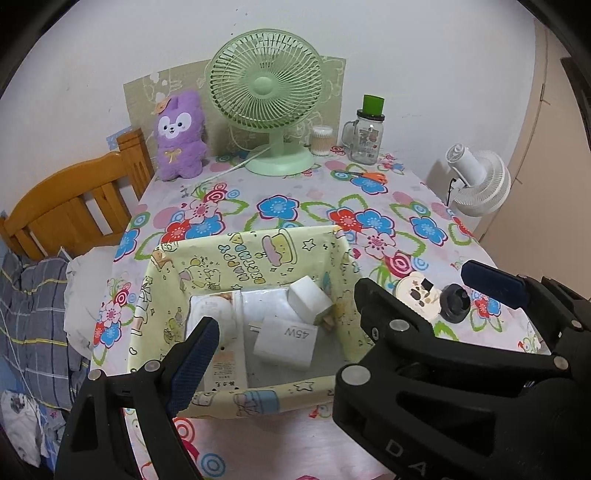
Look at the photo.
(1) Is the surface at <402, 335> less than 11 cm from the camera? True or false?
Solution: true
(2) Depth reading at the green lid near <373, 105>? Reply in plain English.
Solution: Looks like 43.1 cm.
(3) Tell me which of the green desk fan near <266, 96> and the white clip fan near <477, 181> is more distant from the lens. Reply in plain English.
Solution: The white clip fan, I'd say.
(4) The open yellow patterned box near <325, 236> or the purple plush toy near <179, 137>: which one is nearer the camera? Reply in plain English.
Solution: The open yellow patterned box.
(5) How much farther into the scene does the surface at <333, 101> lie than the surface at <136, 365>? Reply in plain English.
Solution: by 40.1 cm
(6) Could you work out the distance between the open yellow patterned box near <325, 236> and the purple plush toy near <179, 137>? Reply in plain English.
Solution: About 43.5 cm.
